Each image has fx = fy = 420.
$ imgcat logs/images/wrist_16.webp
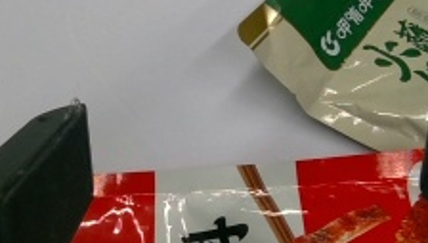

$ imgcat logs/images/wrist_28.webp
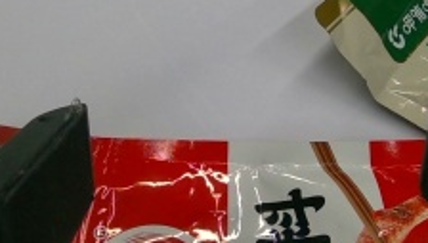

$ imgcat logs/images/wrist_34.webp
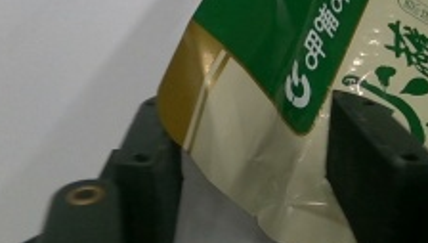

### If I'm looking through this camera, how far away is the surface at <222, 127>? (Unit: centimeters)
approximately 10.0 cm

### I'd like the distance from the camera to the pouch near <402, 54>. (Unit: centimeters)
approximately 13.2 cm

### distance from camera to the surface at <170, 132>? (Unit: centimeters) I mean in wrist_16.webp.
approximately 19.7 cm

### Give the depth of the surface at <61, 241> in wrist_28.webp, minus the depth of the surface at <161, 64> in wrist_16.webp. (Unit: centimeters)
-13.7 cm

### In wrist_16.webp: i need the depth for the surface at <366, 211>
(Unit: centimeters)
approximately 15.0 cm

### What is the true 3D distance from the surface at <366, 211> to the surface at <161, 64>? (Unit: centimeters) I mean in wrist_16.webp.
approximately 12.5 cm

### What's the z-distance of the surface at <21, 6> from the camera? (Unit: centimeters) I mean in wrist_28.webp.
approximately 24.8 cm

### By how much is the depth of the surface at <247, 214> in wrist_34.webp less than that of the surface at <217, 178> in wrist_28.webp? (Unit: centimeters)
5.5 cm

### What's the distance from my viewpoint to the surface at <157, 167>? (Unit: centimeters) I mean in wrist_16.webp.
approximately 18.7 cm

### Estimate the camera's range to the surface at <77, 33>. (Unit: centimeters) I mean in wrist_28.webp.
approximately 23.4 cm

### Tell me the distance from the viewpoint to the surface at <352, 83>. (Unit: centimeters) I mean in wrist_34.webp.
approximately 12.7 cm

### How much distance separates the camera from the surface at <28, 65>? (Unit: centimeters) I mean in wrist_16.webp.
approximately 22.7 cm

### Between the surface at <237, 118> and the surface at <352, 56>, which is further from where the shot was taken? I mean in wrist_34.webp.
the surface at <352, 56>

